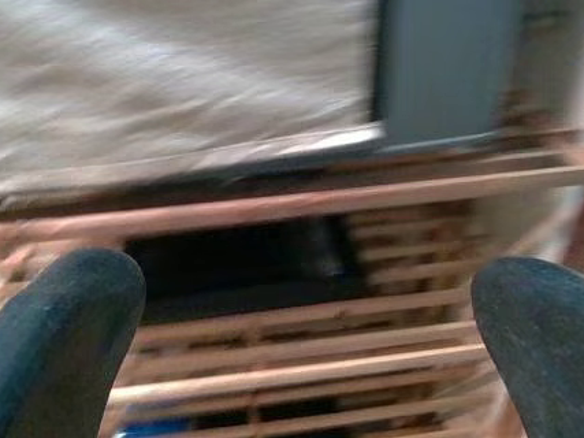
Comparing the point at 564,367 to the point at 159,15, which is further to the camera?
the point at 159,15

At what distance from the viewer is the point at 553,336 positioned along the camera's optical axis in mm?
82

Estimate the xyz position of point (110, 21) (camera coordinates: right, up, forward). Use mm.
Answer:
(-105, 114, 316)

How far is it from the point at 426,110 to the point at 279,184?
0.122 meters

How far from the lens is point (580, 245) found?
49.8cm

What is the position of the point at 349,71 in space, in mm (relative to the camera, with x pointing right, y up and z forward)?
(38, 98, 375)

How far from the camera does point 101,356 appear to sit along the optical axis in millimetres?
84

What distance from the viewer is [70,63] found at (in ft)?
1.056

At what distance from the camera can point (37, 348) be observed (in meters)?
0.064

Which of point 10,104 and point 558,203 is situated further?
point 558,203

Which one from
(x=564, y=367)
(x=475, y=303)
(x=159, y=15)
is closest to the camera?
(x=564, y=367)

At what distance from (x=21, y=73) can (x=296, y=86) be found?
169mm

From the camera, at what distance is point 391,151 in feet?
1.398

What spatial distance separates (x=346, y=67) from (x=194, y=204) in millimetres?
141

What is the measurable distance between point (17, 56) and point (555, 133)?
43.5cm

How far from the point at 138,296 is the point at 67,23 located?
0.869ft

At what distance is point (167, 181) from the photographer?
0.377 m

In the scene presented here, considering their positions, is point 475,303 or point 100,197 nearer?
point 475,303

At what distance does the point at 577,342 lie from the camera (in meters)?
0.076

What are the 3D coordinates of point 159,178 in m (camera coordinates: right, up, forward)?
(-0.089, 0.027, 0.372)

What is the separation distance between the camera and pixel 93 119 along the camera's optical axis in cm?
34.1

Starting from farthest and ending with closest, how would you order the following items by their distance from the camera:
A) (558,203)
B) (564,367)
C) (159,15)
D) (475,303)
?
(558,203) > (159,15) > (475,303) > (564,367)
